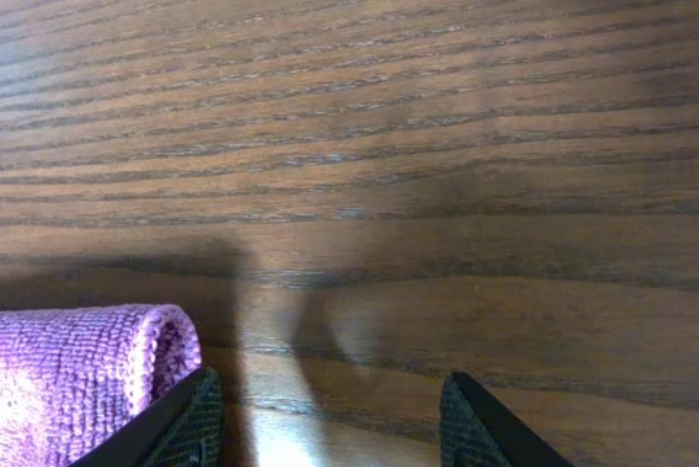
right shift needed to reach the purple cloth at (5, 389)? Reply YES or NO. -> NO.
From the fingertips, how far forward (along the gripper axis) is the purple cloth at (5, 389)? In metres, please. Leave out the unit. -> 0.009
